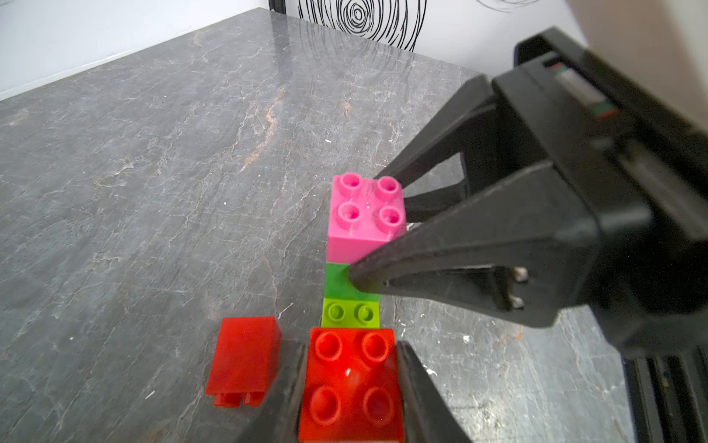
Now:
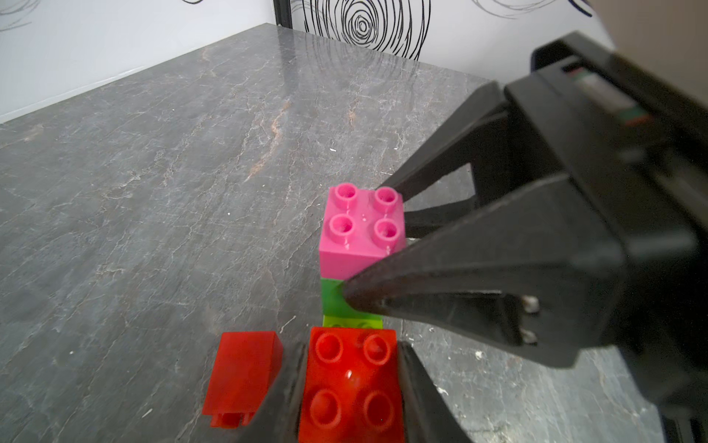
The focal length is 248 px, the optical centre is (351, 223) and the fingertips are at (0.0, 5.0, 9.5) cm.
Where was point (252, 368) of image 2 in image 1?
[252, 352]
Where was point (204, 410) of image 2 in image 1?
[206, 391]
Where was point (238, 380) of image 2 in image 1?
[239, 363]
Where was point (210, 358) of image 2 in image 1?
[210, 343]
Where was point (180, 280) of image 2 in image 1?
[177, 268]
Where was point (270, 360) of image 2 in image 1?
[270, 344]
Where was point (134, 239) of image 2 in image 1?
[129, 228]
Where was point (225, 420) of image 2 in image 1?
[227, 399]
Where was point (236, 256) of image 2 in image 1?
[233, 245]
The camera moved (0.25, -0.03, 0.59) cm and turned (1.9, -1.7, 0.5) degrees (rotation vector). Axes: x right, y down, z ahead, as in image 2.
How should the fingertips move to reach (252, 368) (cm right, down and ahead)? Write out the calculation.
In image 1: (252, 352)
Lens distortion: small
Without the rotation = (252, 352) rotated by (-1.9, 1.7, -0.5) degrees = (260, 362)
Parallax in x = 260 - 252 = 8 px, too small to triangulate
Depth ≈ 13.9 cm
Right of the camera ≈ -5.6 cm
Down from the camera ≈ 7.6 cm
From the fingertips = (right, down, depth) - fingertips = (-5.6, 7.6, 13.9) - (0.0, 5.0, 9.5) = (-5.6, 2.6, 4.4) cm
Between the fingers? no
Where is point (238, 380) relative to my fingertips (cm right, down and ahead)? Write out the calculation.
In image 1: (239, 363)
Lens distortion: small
Without the rotation = (239, 363) rotated by (-1.9, 1.7, -0.5) degrees = (247, 373)
Parallax in x = 247 - 238 = 9 px, too small to triangulate
Depth ≈ 13.6 cm
Right of the camera ≈ -6.2 cm
Down from the camera ≈ 8.1 cm
From the fingertips = (right, down, depth) - fingertips = (-6.2, 8.1, 13.6) - (0.0, 5.0, 9.5) = (-6.2, 3.1, 4.1) cm
Between the fingers? no
